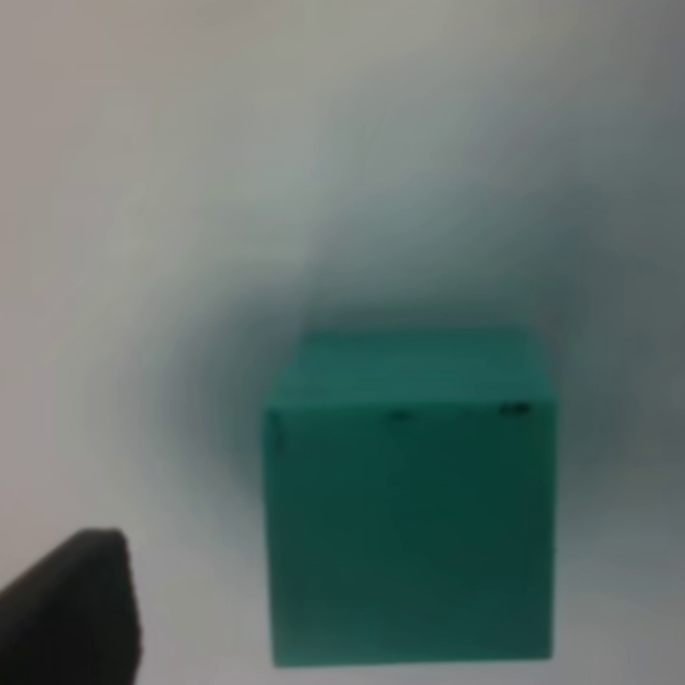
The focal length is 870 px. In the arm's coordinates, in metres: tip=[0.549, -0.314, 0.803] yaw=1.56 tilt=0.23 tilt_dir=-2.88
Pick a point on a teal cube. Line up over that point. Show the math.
Teal cube: pixel (411, 493)
Going straight down, the gripper lands at: (417, 560)
Error right in the picture ≈ -0.001 m
Error up in the picture ≈ 0.011 m
Picture right, in the arm's axes = (cos(yaw), sin(yaw)) = (cos(1.56), sin(1.56)) = (0.011, 1.000)
Picture up, in the arm's axes = (-sin(yaw), cos(yaw)) = (-1.000, 0.011)
Move = error right × picture right + error up × picture up = -0.001 × (0.011, 1.000) + 0.011 × (-1.000, 0.011) = (-0.011, -0.001) m
New position = tip + move = (0.549, -0.314) + (-0.011, -0.001) = (0.538, -0.315) m
Distance to move = √((-0.011)² + (-0.001)²) = 0.011 m
Lined up before the move (within 0.02 m)? 0.011 < 0.02, so yes
